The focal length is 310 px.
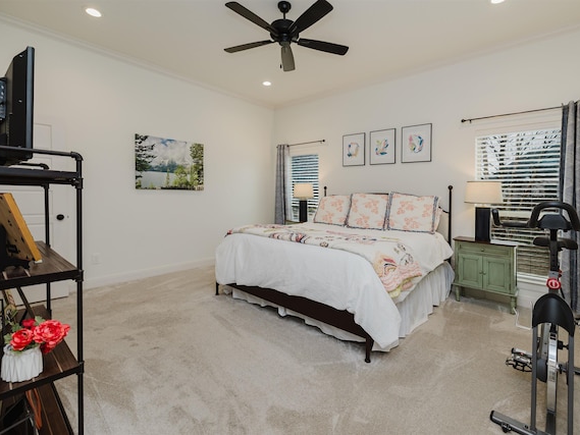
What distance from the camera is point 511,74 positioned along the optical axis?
3319mm

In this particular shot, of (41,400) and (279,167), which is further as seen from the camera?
(279,167)

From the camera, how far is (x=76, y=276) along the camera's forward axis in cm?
105

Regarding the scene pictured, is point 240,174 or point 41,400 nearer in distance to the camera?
point 41,400

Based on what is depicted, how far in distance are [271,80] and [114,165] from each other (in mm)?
2440

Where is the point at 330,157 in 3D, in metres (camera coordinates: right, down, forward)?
(0.67, -0.98, 5.00)

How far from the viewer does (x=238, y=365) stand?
7.01 feet

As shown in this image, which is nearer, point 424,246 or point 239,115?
point 424,246

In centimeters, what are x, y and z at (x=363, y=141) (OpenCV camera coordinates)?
(110, -114, 456)

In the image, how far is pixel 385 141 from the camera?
4.33 m

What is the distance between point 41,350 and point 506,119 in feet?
13.9

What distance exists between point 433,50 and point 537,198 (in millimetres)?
1996

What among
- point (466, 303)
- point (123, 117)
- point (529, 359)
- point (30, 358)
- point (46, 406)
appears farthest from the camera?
point (123, 117)

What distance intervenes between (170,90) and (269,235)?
9.32 feet

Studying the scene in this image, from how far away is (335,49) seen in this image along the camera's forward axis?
2.87 meters

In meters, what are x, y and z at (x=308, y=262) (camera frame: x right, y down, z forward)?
(0.15, 0.37, 2.55)

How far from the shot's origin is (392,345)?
2.21 m

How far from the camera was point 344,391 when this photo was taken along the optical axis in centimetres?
184

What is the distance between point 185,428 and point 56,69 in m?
3.85

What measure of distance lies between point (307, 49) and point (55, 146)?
117 inches

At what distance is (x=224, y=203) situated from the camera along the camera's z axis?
205 inches

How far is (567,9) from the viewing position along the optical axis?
2.68 meters

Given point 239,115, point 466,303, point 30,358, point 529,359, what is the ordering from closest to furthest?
point 30,358 < point 529,359 < point 466,303 < point 239,115
